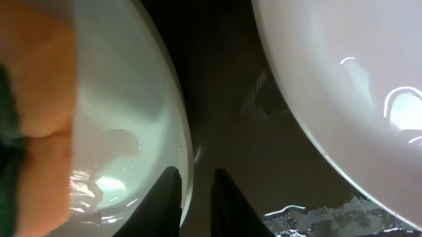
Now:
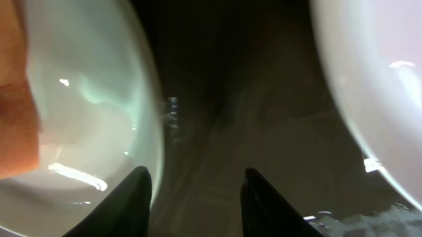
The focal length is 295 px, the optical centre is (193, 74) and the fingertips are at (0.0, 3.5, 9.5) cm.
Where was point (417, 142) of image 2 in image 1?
[369, 135]
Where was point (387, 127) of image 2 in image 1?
[339, 122]
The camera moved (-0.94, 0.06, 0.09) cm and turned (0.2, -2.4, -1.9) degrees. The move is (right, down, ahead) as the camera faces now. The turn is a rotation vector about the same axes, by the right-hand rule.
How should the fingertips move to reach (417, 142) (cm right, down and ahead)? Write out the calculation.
Match in image 1: (369, 135)
Lens distortion: small
With the camera's turn undone = (369, 135) rotated by (-0.2, 2.4, 1.9) degrees = (384, 144)
Shift in x = 384 - 417 = -33 px
Pixels from centre = 384 - 193 = 191 px
Depth = (focal length * move right - pixels from centre * move ahead) / shift = (295 * (-0.94) - 191 * 0.09) / (-33) = (-277.3 - 17.19) / (-33) = -294.49 / (-33) = 8.9 cm
Right of the camera = (x - centre x) * depth / focal length = (417 - 193) * 8.9 / 295 = 6.8 cm
Down from the camera = (y - centre y) * depth / focal length = (142 - 74) * 8.9 / 295 = 2.1 cm
From the fingertips = (right, down, depth) - fingertips = (6.8, 2.1, 8.9) - (0.0, 3.5, 9.5) = (6.8, -1.4, -0.6) cm
Would closing now pinch that exact spot? no
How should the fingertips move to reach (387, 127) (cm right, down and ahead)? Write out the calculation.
Match in image 1: (339, 122)
Lens distortion: small
With the camera's turn undone = (339, 122) rotated by (-0.2, 2.4, 1.9) degrees = (353, 129)
Shift in x = 353 - 387 = -34 px
Pixels from centre = 353 - 193 = 160 px
Depth = (focal length * move right - pixels from centre * move ahead) / shift = (295 * (-0.94) - 160 * 0.09) / (-34) = (-277.3 - 14.4) / (-34) = -291.7 / (-34) = 8.6 cm
Right of the camera = (x - centre x) * depth / focal length = (387 - 193) * 8.6 / 295 = 5.7 cm
Down from the camera = (y - centre y) * depth / focal length = (127 - 74) * 8.6 / 295 = 1.5 cm
From the fingertips = (right, down, depth) - fingertips = (5.7, 1.5, 8.6) - (0.0, 3.5, 9.5) = (5.7, -2.0, -0.9) cm
Would closing now pinch that exact spot? no
